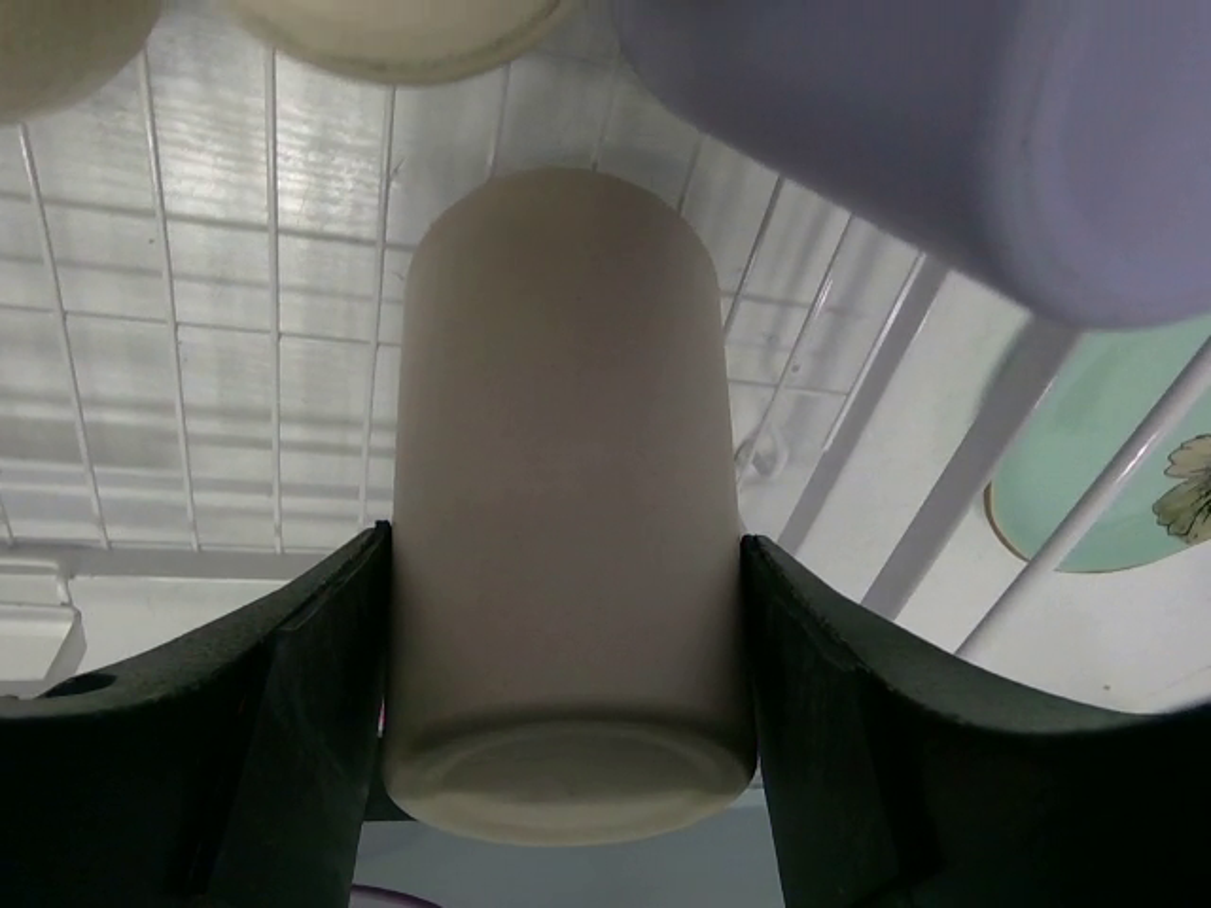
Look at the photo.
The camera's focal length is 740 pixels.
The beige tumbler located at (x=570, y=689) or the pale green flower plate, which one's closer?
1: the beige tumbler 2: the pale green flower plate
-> 1: the beige tumbler
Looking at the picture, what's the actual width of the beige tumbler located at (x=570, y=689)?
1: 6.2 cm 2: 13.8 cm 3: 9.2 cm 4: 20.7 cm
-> 1: 6.2 cm
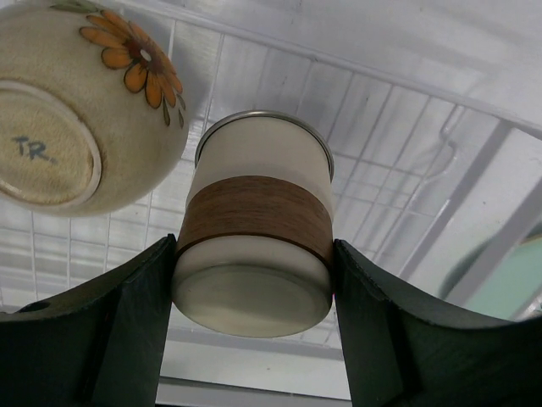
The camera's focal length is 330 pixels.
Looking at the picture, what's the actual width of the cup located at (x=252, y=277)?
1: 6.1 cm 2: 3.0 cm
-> 1: 6.1 cm
